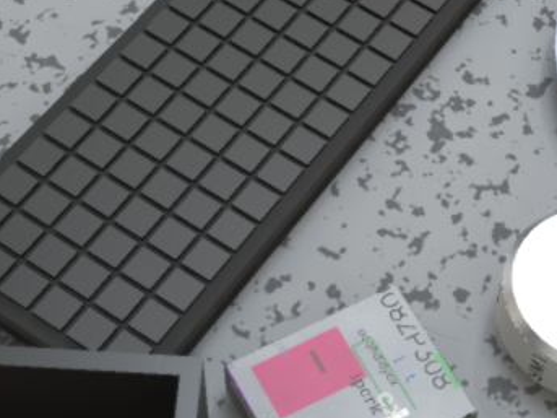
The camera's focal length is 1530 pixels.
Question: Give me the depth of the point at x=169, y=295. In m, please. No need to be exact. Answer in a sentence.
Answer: Its depth is about 0.68 m.

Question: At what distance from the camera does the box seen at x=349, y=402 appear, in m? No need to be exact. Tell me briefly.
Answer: Estimated at 0.65 m.

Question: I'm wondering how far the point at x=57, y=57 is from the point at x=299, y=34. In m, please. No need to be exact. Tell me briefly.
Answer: Around 0.12 m.

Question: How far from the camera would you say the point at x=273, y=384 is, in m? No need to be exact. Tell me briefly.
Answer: 0.65 m, roughly.

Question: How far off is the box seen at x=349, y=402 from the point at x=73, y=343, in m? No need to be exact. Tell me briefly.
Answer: approx 0.12 m

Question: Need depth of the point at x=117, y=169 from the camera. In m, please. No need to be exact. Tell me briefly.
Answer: Depth: 0.72 m.

